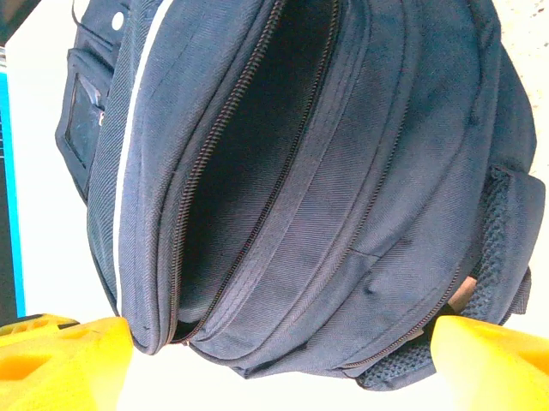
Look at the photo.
The open pocket at pixel [250, 153] sideways from the fingers: how far, in inches?
Left 0.5 in
Looking through the wrist camera, do I go up or down to face the open pocket at pixel [250, 153] head-on?
Up
How far ahead of the fingertips is the open pocket at pixel [250, 153], measured along the gripper's pointing direction, in inches?
Approximately 2.5 in
